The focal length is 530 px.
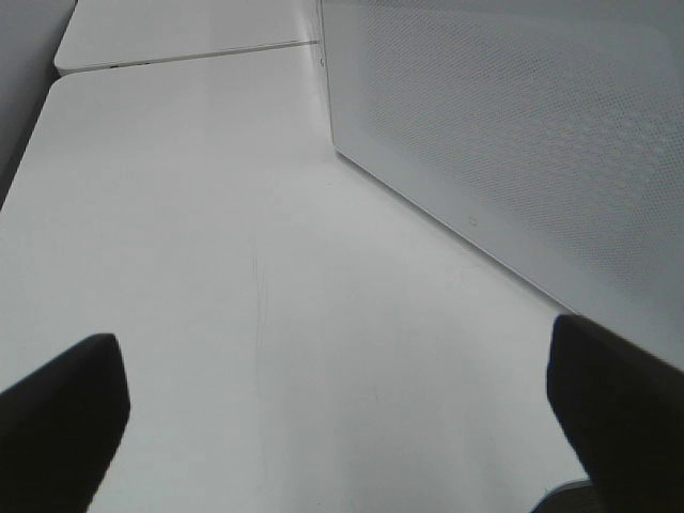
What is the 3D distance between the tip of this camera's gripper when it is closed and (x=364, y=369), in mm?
285

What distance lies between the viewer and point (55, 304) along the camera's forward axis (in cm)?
45.8

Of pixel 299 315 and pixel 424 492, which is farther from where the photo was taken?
pixel 299 315

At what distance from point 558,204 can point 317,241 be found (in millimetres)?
213

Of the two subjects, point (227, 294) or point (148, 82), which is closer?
point (227, 294)

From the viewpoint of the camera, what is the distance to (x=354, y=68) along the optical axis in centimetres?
45.2

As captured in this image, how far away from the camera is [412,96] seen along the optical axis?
41.2 centimetres

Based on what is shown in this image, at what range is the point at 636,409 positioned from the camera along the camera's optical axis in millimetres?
91

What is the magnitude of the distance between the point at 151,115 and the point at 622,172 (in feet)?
1.693

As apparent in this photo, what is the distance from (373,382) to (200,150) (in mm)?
331

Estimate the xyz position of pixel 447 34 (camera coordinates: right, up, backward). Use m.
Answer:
(0.070, 0.130, -0.348)

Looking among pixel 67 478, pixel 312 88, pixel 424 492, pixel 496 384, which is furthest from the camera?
pixel 312 88

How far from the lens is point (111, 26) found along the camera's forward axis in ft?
2.567

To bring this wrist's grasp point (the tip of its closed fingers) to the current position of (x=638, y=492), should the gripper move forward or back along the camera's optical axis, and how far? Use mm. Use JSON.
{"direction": "back", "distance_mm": 30}

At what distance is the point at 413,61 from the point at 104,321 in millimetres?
325

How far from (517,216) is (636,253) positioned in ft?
0.283

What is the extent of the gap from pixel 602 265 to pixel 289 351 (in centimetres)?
23.1

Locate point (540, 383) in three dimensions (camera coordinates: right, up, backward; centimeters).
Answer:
(14.3, -10.7, -38.0)

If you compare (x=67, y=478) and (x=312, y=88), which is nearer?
(x=67, y=478)

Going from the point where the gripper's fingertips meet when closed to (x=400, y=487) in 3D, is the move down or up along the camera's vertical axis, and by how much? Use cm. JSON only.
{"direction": "down", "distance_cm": 13.1}

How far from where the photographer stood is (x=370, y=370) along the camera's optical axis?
1.298ft

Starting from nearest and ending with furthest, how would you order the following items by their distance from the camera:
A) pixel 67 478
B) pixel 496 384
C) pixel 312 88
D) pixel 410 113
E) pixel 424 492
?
1. pixel 67 478
2. pixel 424 492
3. pixel 496 384
4. pixel 410 113
5. pixel 312 88

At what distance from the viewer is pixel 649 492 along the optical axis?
0.288ft

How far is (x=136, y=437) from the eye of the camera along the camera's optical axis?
37.6cm

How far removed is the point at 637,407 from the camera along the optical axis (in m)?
0.091

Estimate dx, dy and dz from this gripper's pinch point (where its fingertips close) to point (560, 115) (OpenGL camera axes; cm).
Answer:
(12.9, 10.0, -19.0)

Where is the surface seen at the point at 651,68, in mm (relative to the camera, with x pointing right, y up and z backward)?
(150, 79, -256)
